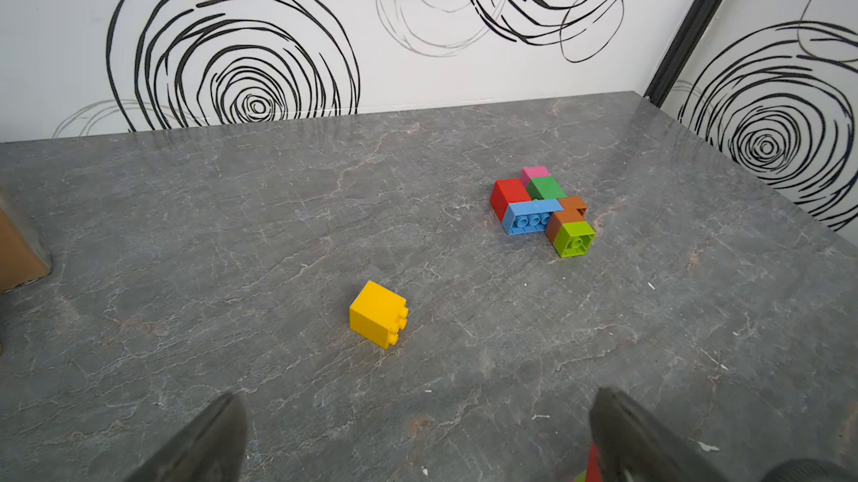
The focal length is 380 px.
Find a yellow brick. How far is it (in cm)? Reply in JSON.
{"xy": [379, 307], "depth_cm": 31.9}
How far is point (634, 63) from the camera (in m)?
0.73
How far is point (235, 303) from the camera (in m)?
0.34
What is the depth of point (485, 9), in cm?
57.2
